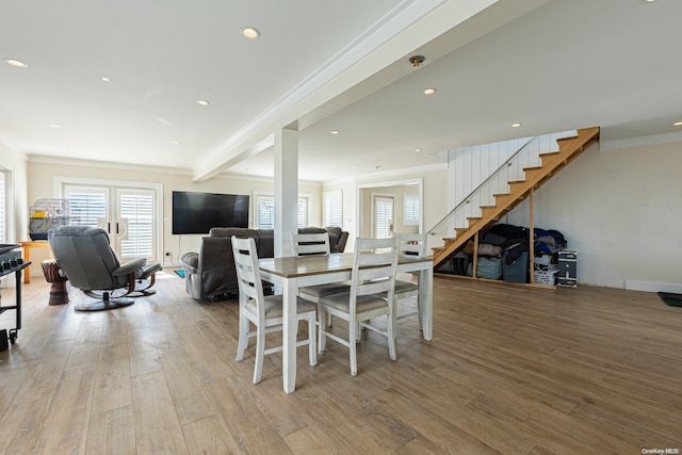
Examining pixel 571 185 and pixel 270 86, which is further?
pixel 571 185

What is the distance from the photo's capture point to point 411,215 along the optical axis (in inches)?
413

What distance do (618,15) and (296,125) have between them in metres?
2.83

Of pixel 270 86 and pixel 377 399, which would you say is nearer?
pixel 377 399

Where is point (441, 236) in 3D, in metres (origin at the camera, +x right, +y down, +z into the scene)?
(2.35, 0.20, 7.07)

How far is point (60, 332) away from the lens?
3.04 meters

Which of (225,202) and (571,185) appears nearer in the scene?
(571,185)

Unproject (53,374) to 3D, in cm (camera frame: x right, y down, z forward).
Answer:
(-210, 107, 221)

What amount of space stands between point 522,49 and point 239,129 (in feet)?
12.3

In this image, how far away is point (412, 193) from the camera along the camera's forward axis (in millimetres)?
10492

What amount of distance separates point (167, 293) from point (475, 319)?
4.46m

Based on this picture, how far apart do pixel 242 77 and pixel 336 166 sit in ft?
15.3

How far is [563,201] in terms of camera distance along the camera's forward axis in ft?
18.9

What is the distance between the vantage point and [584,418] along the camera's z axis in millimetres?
1742

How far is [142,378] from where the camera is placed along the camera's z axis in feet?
7.09

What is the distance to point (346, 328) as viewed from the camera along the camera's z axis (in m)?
3.23

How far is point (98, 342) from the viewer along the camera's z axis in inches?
111

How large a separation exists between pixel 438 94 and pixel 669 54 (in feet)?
5.99

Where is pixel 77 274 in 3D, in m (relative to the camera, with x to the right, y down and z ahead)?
(-3.25, 0.58, 3.74)

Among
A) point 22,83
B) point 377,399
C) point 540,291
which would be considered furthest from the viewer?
point 540,291

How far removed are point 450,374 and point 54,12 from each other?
3.77 m

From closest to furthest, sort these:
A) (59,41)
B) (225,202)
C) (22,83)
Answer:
(59,41)
(22,83)
(225,202)

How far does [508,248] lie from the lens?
553 centimetres
